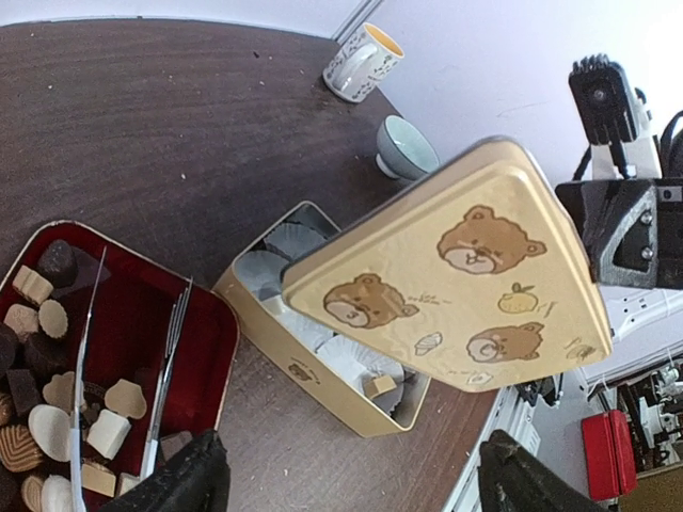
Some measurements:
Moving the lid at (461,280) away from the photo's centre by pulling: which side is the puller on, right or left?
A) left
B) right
B)
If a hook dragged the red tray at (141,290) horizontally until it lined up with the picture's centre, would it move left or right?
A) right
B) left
A)
